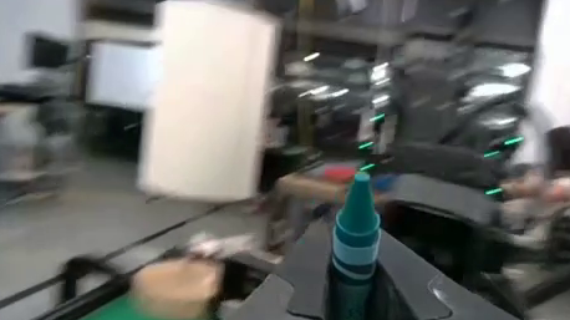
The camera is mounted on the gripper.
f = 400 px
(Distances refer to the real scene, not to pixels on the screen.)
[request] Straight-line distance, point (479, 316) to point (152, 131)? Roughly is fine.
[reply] 51 centimeters
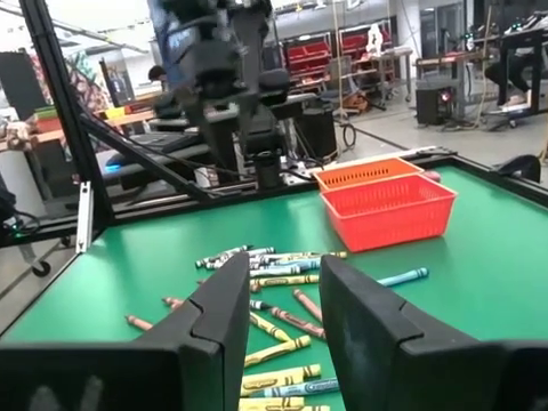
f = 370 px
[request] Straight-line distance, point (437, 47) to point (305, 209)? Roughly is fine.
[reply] 498 centimeters
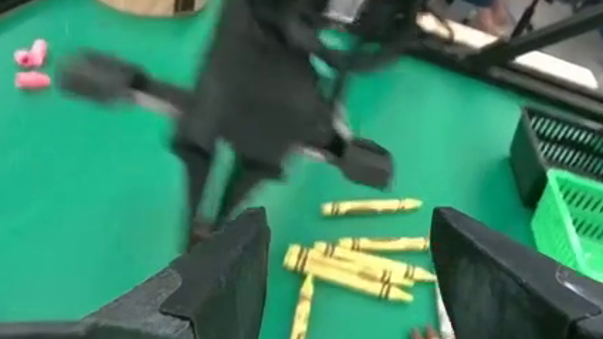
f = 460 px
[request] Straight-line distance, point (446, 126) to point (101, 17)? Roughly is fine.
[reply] 39 centimeters
